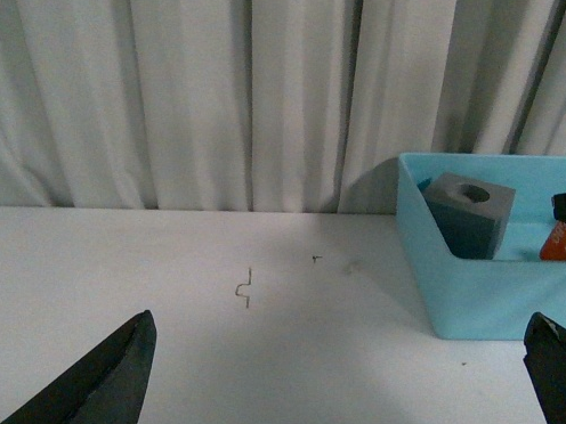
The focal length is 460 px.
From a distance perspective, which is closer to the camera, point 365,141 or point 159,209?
point 365,141

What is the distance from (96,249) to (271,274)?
0.227 meters

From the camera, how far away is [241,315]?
0.480 metres

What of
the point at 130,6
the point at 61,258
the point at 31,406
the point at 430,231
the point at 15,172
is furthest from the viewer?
the point at 15,172

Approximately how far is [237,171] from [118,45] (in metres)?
0.211

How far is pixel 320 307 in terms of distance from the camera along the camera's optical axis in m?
0.490

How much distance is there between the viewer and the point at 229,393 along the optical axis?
15.55 inches

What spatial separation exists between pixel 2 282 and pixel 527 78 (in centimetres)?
66.7

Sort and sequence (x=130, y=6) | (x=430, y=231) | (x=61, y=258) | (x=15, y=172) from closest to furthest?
1. (x=430, y=231)
2. (x=130, y=6)
3. (x=61, y=258)
4. (x=15, y=172)

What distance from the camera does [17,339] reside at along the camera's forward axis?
450 millimetres

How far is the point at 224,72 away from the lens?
1.783ft

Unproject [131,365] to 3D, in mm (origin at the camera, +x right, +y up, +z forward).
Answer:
(-29, -30, 87)

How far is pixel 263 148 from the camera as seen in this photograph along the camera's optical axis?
59.4 centimetres

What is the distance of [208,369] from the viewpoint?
0.417 meters

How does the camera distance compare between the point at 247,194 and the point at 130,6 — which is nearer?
the point at 130,6

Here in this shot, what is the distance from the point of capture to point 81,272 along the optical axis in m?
0.537

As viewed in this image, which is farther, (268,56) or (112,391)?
(268,56)

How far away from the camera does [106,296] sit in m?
0.504

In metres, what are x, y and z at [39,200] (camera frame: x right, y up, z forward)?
(-0.350, 0.017, 0.655)

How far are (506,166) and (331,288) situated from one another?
29.1cm

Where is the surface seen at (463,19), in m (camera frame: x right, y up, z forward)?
(0.206, 0.219, 0.517)

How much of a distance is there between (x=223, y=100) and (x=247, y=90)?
0.106 ft

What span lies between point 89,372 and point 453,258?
0.364m
